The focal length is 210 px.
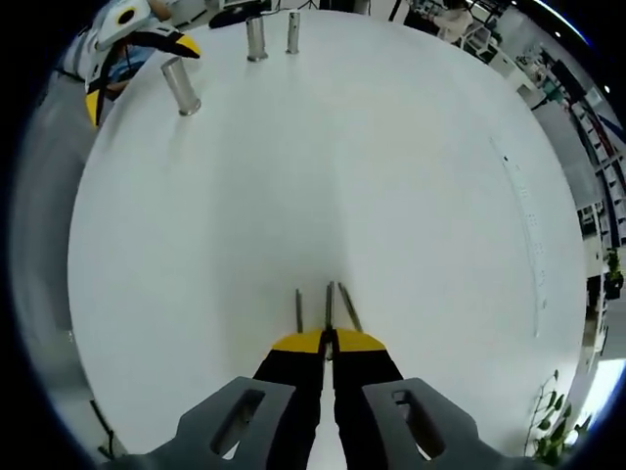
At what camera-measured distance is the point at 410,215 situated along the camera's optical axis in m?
0.147

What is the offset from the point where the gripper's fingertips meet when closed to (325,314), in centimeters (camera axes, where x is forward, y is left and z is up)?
(-0.2, 0.3, 1.5)

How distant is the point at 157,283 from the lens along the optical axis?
0.364 feet

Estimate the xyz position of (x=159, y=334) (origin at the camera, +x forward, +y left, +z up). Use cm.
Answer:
(10.3, 11.7, -6.8)

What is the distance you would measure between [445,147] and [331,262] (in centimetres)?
16.9

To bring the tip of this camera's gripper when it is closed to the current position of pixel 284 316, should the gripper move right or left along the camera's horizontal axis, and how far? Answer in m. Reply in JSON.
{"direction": "left", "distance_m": 0.028}

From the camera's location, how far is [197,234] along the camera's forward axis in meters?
0.123

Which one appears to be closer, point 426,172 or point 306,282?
point 306,282

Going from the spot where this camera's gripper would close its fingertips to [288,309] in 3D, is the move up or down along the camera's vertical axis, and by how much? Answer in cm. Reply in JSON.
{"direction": "up", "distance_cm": 1.8}

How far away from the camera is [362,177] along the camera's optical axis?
0.149 metres

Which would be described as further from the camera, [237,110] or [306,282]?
[237,110]

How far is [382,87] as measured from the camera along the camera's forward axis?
0.183 metres

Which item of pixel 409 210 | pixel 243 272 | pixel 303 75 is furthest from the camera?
pixel 303 75

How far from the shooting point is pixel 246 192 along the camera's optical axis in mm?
135

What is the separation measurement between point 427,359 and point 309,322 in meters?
0.097

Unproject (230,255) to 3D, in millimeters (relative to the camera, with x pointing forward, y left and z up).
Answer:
(124, 59, -10)

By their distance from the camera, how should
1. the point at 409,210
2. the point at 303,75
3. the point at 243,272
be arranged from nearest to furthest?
the point at 243,272
the point at 409,210
the point at 303,75

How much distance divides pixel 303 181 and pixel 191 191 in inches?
3.36

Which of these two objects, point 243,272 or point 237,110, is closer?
point 243,272

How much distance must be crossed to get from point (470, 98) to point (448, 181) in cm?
23.9

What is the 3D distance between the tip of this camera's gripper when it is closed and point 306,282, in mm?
38

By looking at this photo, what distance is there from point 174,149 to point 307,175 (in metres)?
0.124

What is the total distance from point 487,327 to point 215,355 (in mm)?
226

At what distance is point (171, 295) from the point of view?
0.111 metres

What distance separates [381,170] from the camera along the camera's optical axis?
0.501ft

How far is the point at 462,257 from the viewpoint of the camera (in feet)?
0.480

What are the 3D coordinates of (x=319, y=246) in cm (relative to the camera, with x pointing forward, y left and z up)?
(13.3, 0.2, -0.5)
